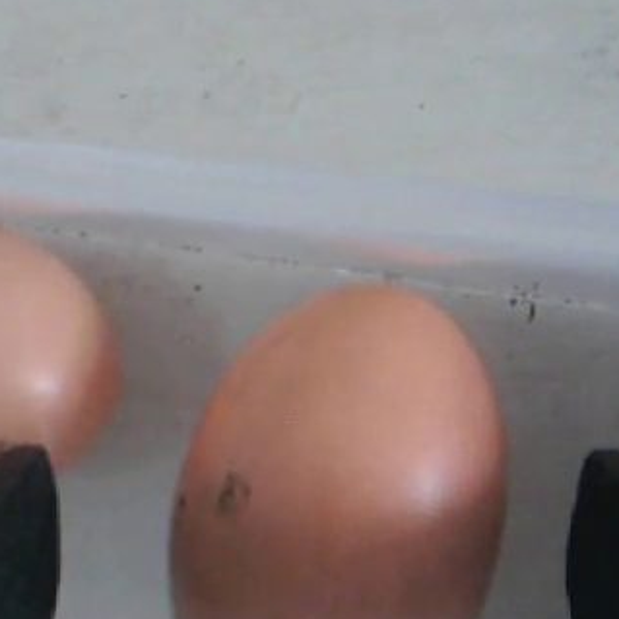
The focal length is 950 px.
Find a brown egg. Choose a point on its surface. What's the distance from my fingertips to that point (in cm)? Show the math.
Where the fingertips would meet: at (321, 512), depth ≈ 12.0 cm
Brown egg: at (336, 524), depth ≈ 10.6 cm
Forward = object depth - fingertip depth = 10.6 - 12.0 = -1.4 cm
Right of the fingertips ≈ 0.2 cm
Down from the fingertips ≈ -0.2 cm
Total distance = sqrt(forward^2 + right^2 + down^2) = sqrt((-1.4)^2 + 0.2^2 + (-0.2)^2) = 1.4 cm
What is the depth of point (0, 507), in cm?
9.8
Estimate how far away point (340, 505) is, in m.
0.106
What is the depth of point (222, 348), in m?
0.155
